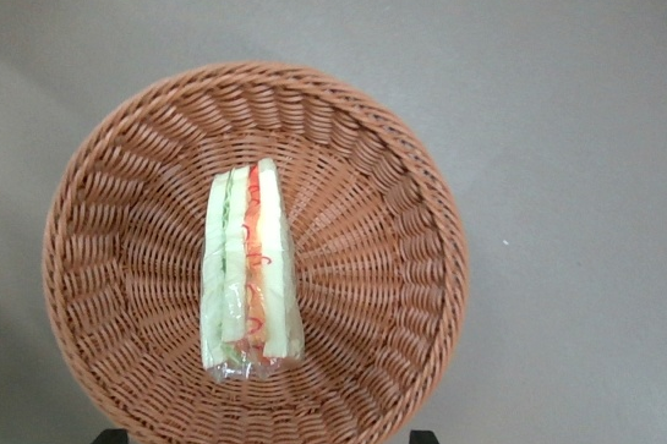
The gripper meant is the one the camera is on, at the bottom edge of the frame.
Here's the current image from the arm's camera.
aim check on the sandwich at (250, 267), tolerance 2cm
True or false?
=> False
Up-down offset from the TCP line to the basket at (403, 230), per the wrist camera?
=> Up: 6.1cm
Tell me the sideways distance I'd have to cover to line up with the basket at (403, 230).
=> Right: 8.3cm
